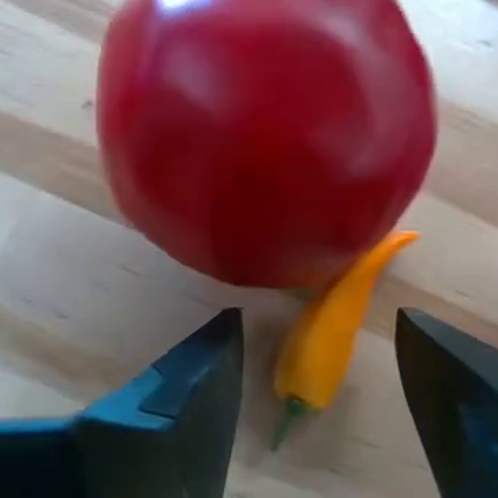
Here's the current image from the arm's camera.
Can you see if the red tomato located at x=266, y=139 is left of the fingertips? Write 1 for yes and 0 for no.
1
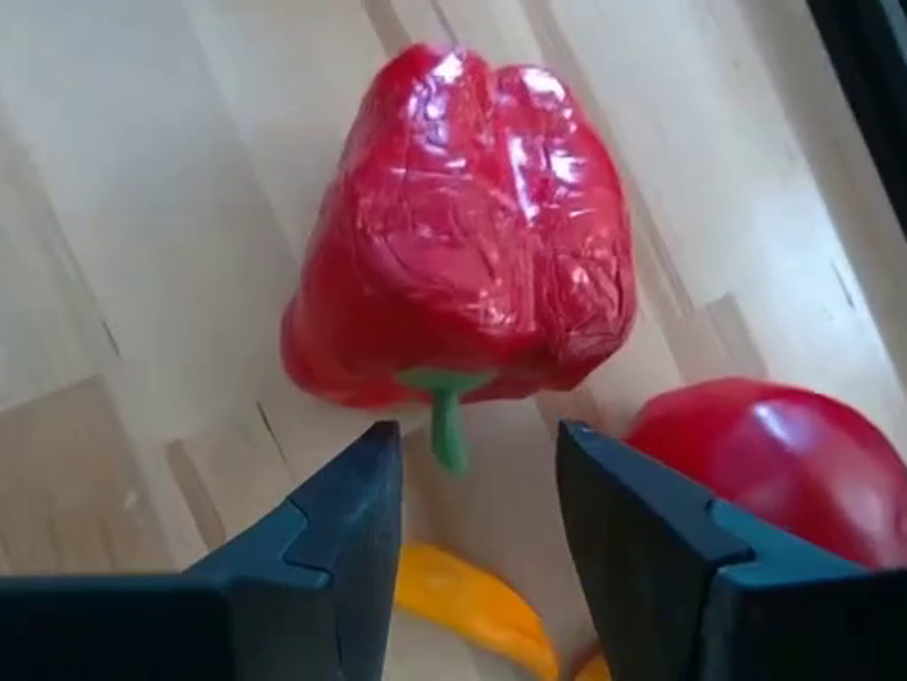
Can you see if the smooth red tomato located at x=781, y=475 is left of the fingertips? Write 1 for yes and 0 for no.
0
